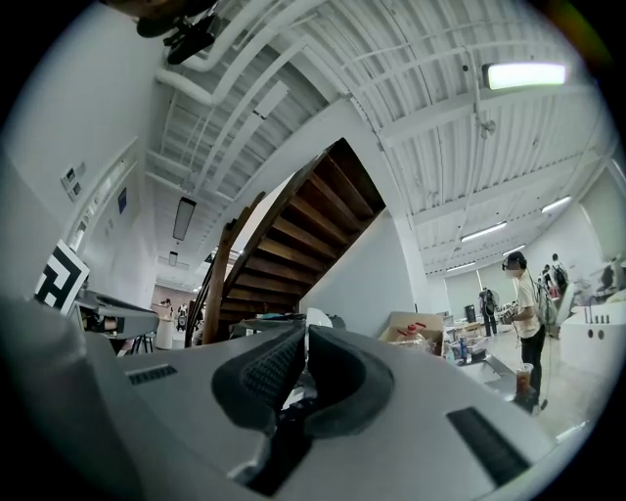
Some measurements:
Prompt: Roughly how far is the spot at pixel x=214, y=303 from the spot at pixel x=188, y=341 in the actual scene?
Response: The direct distance between the spot at pixel x=214, y=303 and the spot at pixel x=188, y=341 works out to 2.28 m.

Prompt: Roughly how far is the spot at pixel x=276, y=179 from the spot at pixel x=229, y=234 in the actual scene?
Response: The direct distance between the spot at pixel x=276, y=179 and the spot at pixel x=229, y=234 works out to 1.03 m.

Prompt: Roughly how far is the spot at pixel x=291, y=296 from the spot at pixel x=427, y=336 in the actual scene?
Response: The direct distance between the spot at pixel x=291, y=296 and the spot at pixel x=427, y=336 works out to 1.97 m.

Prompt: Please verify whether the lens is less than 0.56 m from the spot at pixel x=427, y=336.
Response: No.

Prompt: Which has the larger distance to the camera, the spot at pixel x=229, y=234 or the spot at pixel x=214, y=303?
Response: Of the two, the spot at pixel x=229, y=234 and the spot at pixel x=214, y=303, the farther is the spot at pixel x=229, y=234.

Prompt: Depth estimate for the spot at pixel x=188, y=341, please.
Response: The camera is separated from the spot at pixel x=188, y=341 by 2.46 m.

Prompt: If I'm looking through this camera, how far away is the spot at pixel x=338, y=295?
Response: Judging by eye, the spot at pixel x=338, y=295 is 2.03 m from the camera.

